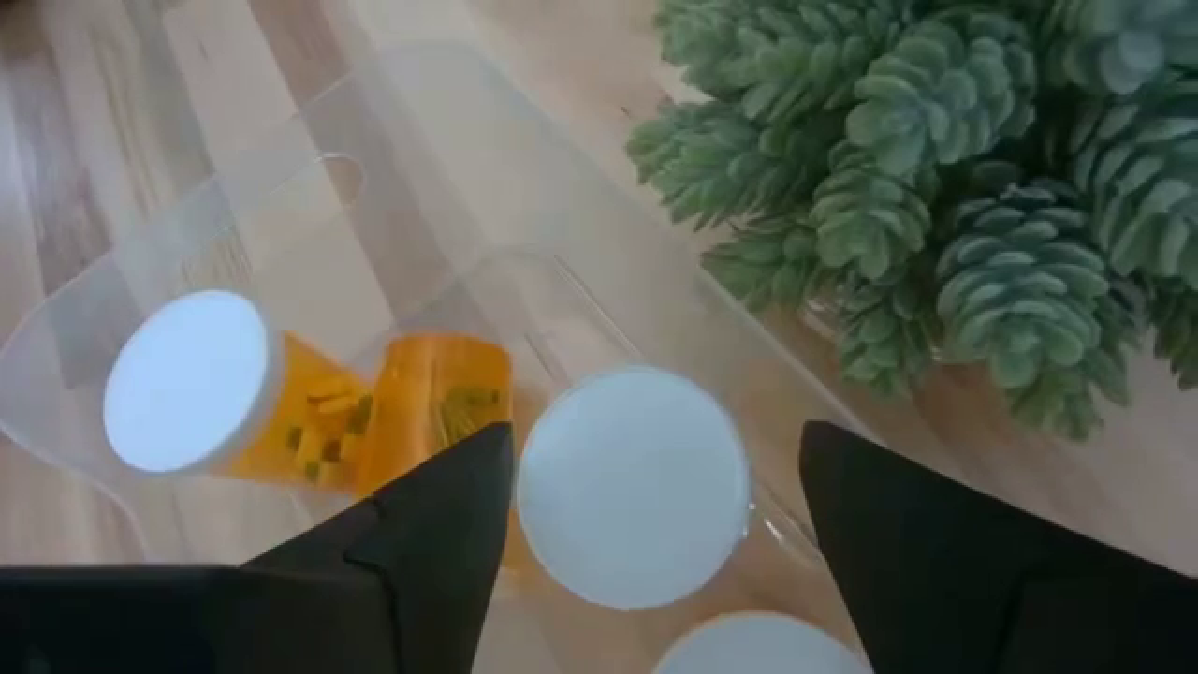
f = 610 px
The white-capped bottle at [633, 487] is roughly 43 mm across.
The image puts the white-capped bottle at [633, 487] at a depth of 112 mm.
